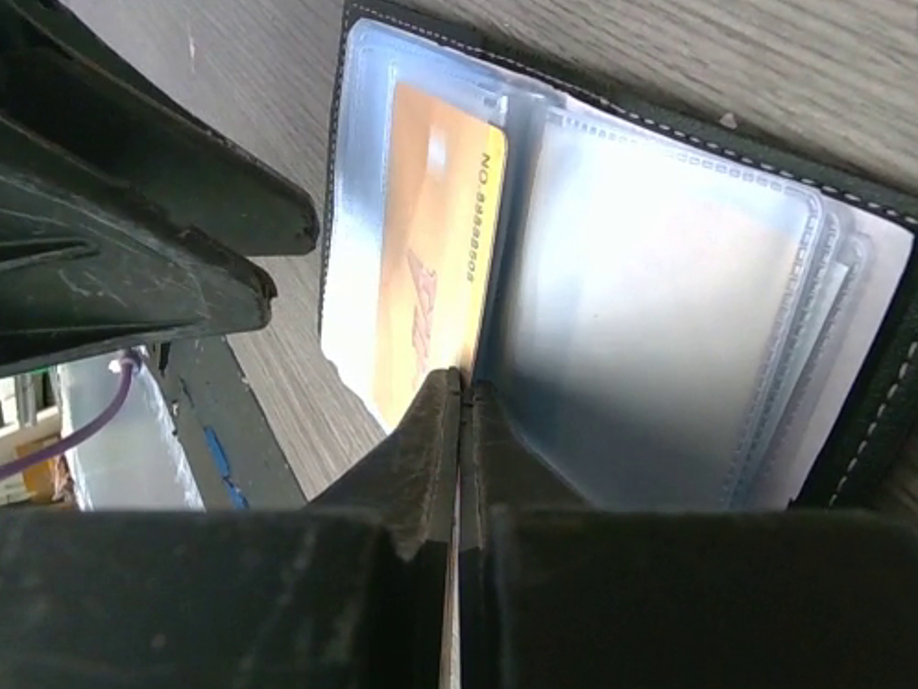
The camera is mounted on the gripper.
Would you say the card holder at (726, 316) is to the right of my fingertips? (yes/no)

Yes

Assuming the card holder at (726, 316) stays put, should the yellow-orange credit card at (447, 156) be carried down or up in the picture to reach it?

Down

To get to the yellow-orange credit card at (447, 156) in this view, which way must the card holder at (726, 316) slide, left or right?

Left

